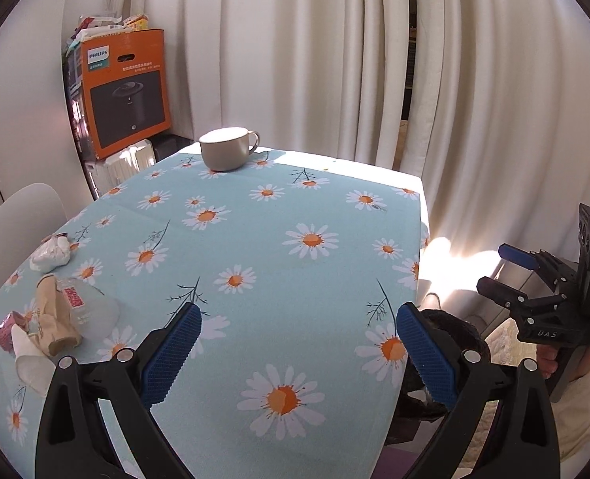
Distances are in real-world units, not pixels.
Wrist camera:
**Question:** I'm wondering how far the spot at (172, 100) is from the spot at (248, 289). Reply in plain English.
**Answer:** ~1193 mm

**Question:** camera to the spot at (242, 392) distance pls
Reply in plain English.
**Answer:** The depth is 153 mm.

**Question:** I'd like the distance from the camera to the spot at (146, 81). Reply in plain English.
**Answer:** Around 754 mm.

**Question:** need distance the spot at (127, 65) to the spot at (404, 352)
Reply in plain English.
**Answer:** They're about 1215 mm apart.

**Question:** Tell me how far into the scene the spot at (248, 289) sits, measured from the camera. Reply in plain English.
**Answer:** Approximately 232 mm.

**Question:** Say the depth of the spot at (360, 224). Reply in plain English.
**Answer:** It's about 314 mm away.

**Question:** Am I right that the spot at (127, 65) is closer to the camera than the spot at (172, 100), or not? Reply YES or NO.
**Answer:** YES

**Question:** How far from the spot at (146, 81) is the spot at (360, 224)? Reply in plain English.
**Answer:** 1096 mm

